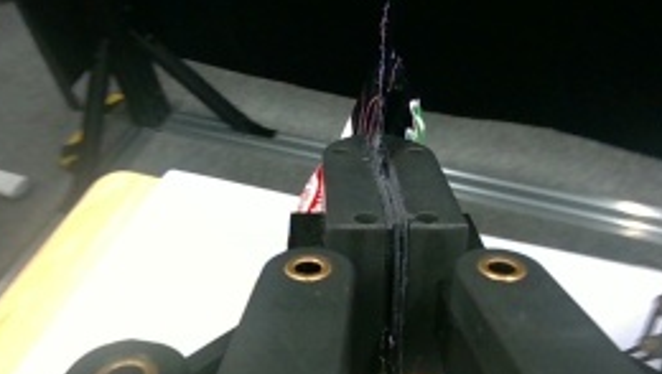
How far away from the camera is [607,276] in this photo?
0.387 meters

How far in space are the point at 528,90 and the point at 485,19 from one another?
0.193 meters

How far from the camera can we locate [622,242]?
1228 millimetres

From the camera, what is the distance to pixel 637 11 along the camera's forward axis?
97.5 cm

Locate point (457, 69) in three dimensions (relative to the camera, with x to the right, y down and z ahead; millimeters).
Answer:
(273, -253, 1204)

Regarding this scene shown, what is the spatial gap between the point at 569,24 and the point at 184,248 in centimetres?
88.7

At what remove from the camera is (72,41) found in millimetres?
1399

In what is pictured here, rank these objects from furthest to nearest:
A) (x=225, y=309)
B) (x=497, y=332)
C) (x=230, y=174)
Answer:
(x=230, y=174), (x=225, y=309), (x=497, y=332)

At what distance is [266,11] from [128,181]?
0.844 metres

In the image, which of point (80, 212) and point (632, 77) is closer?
point (80, 212)

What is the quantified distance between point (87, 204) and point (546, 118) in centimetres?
100.1

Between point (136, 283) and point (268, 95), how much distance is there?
130.7cm

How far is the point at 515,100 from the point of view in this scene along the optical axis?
1.207 m

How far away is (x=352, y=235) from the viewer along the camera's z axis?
0.280 feet

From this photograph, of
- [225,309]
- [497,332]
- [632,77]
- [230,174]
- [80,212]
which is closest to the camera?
[497,332]

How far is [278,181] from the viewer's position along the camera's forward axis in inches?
57.17

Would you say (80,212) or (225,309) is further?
(80,212)

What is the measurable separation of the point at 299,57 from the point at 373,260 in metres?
1.303

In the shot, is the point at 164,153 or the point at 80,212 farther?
the point at 164,153

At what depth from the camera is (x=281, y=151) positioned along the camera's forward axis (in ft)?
5.008

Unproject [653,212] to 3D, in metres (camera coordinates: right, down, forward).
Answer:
(0.757, 0.060, 1.280)

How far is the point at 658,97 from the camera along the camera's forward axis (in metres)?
1.087

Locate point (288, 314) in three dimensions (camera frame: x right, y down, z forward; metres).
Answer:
(-0.005, 0.015, 0.066)
